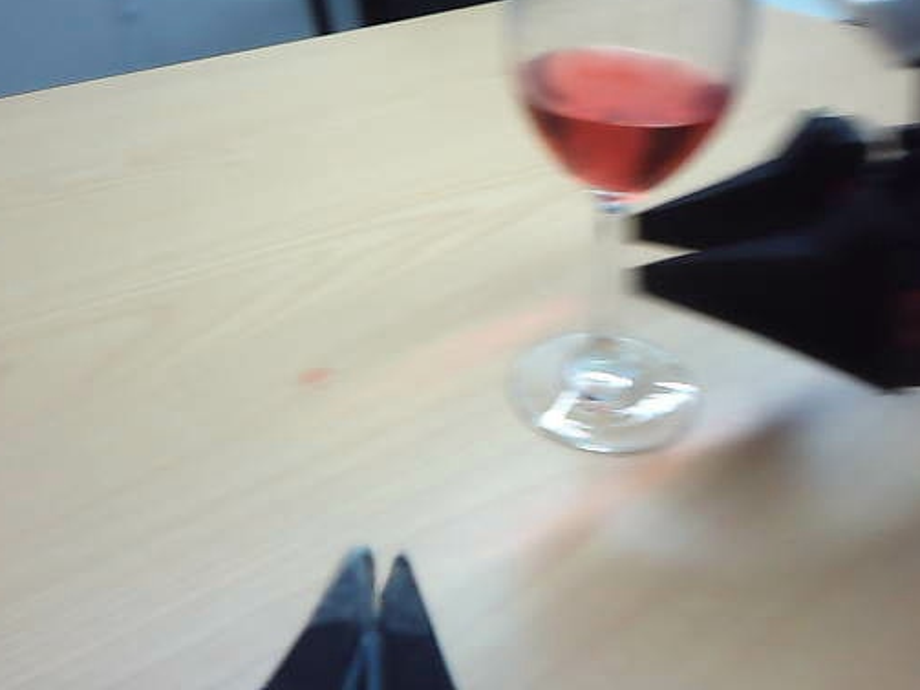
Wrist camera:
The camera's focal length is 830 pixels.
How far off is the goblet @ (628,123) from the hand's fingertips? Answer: 6.7 inches.
